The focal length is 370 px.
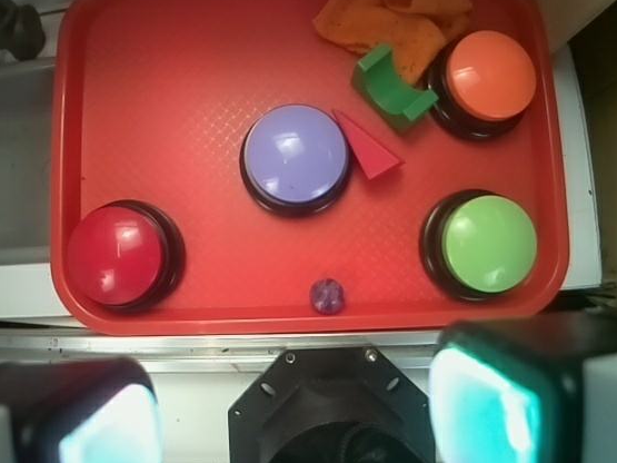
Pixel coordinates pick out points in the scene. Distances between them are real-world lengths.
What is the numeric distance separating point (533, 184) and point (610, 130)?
8.7 cm

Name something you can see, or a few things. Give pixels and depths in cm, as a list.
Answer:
- dark green arch block (390, 88): 29.6 cm
- orange button (490, 75): 27.4 cm

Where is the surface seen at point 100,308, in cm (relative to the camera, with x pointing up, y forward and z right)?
(-6.1, 28.3, -16.7)

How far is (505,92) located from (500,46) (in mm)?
37

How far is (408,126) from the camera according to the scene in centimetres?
29.0

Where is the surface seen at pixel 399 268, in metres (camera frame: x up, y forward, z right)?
(-0.030, 0.296, 0.073)

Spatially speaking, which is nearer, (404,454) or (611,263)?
(404,454)

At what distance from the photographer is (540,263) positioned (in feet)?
0.97

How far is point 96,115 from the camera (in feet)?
0.99

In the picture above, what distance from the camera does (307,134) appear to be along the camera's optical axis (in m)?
0.27

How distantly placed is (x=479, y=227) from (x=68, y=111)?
33.8cm

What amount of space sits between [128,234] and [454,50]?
0.28 meters

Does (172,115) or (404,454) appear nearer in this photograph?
(404,454)

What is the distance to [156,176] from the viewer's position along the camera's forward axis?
29.7 centimetres

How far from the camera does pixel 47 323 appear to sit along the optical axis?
0.29 m

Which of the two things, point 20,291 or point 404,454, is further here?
point 20,291

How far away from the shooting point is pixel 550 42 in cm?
30.7

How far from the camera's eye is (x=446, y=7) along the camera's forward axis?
291mm
